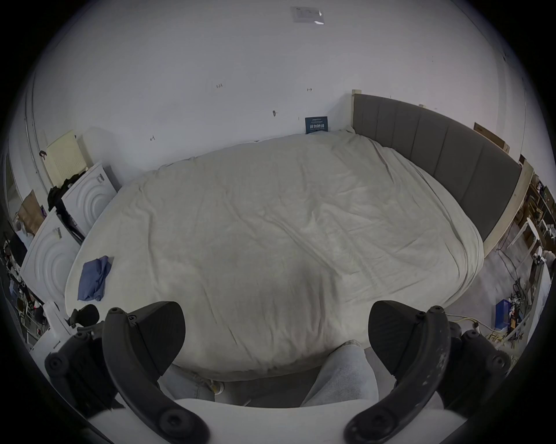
Of point column 373, row 180 and point column 174, row 246, the more distant from the viewpoint is point column 373, row 180.
The distance from point column 333, row 101 to point column 265, row 158 is 76.6cm.
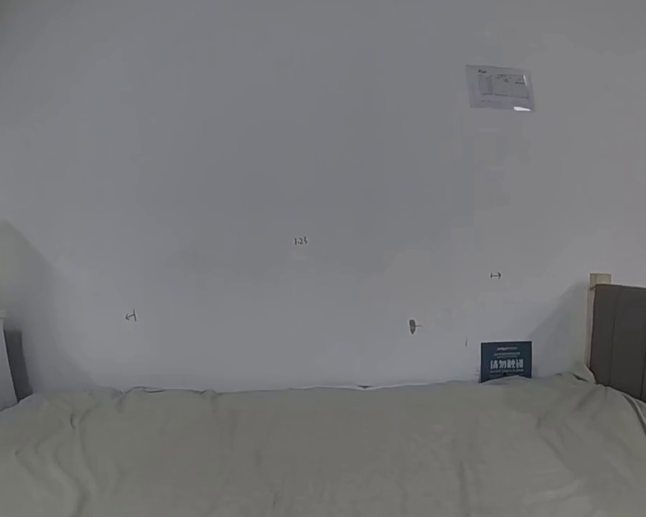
Of point column 90, row 98 and point column 508, row 263, the more distant from the viewpoint is point column 90, row 98.
The distance from point column 177, row 296 to point column 50, row 302 is 60.6cm.
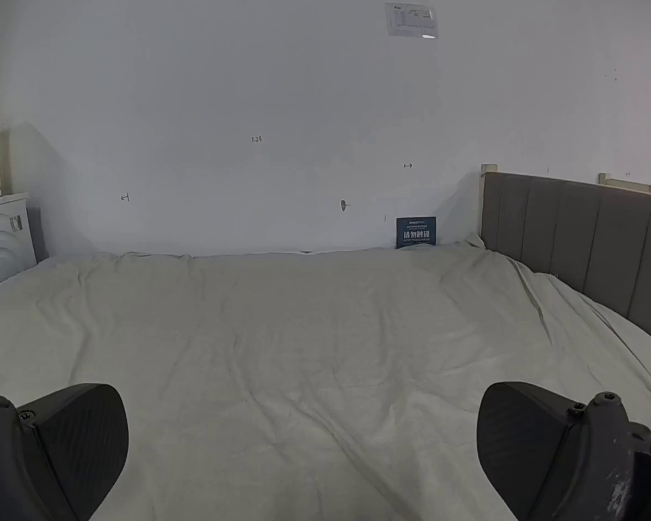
The distance from point column 192, row 192 to point column 519, row 227 is 124.1cm.
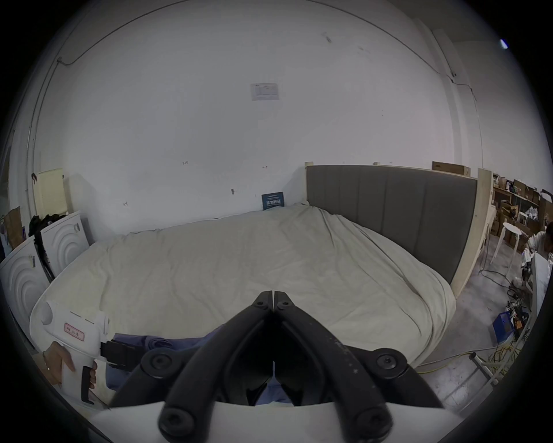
The distance from point column 244, row 170 to point column 149, row 180 is 77.8cm.
